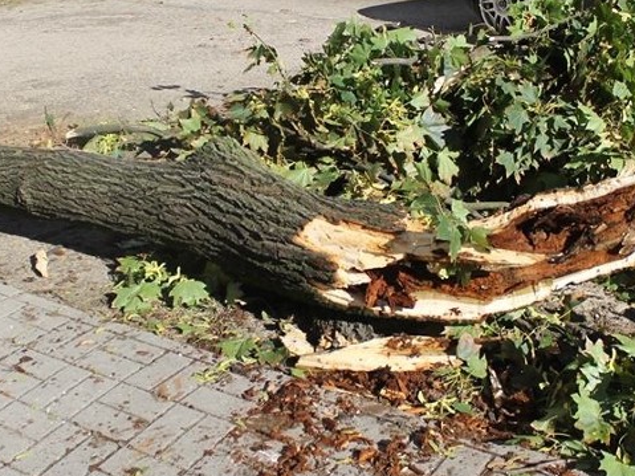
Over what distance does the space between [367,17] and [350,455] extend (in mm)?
7840

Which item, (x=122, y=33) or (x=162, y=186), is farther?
(x=122, y=33)

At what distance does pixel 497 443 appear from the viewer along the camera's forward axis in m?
3.83

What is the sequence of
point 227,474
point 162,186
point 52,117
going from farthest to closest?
point 52,117 → point 162,186 → point 227,474

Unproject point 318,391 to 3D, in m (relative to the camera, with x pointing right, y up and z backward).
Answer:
(0.01, -0.63, -4.20)

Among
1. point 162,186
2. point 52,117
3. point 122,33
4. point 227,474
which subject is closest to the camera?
point 227,474

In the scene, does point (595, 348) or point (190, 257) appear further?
point (190, 257)

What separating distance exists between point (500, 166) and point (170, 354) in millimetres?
1802

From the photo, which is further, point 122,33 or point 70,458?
point 122,33

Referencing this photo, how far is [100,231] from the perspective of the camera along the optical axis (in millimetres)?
5476

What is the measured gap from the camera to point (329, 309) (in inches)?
175

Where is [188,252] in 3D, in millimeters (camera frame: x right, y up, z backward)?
(-614, -69, -4844)

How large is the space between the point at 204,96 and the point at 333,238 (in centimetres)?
420

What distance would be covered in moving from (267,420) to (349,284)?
2.14 feet

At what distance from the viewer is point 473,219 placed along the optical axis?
417 centimetres

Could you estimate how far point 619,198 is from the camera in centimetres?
421

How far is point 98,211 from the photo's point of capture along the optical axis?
5117 mm

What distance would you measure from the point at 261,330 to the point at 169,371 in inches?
20.4

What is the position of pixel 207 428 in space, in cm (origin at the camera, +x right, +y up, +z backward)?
(-43, -75, -401)

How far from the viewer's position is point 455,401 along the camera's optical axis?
4088mm

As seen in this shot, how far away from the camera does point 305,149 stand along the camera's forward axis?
17.0 ft

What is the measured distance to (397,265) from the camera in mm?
4261

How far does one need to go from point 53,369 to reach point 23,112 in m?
4.14
